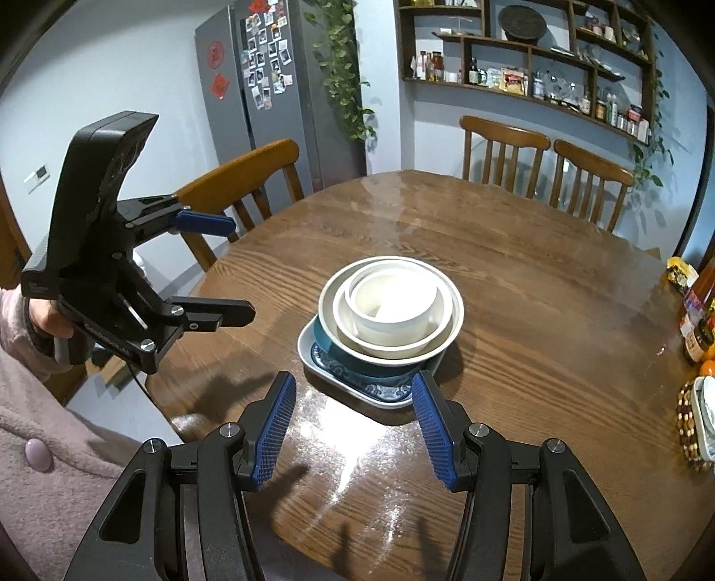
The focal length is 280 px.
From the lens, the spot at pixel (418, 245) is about 45 centimetres away.
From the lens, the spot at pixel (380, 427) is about 25 centimetres away.
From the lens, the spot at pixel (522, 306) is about 34 centimetres away.
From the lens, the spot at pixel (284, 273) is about 42 centimetres away.
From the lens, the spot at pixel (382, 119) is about 125 centimetres away.
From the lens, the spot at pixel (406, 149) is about 137 centimetres away.
